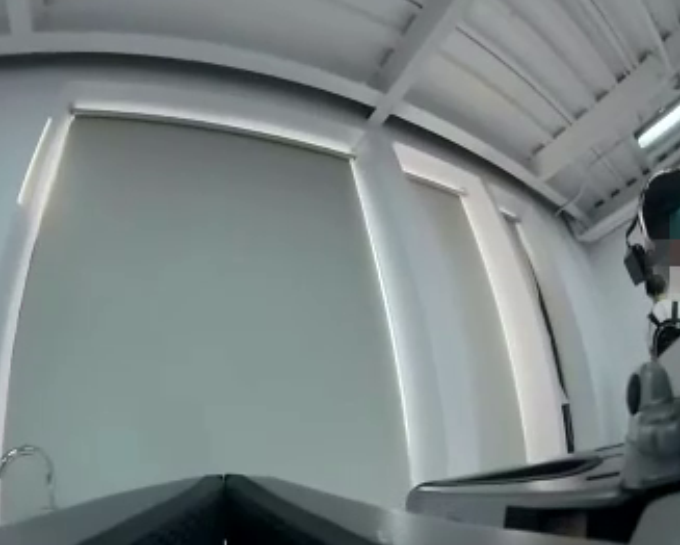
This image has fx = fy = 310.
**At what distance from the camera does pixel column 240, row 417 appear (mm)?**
925

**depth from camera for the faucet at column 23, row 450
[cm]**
36.4

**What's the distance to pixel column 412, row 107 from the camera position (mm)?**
1869

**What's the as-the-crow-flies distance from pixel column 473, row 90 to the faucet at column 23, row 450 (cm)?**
275.7

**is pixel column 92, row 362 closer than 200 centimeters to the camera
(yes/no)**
yes

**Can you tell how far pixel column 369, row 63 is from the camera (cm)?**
176.5

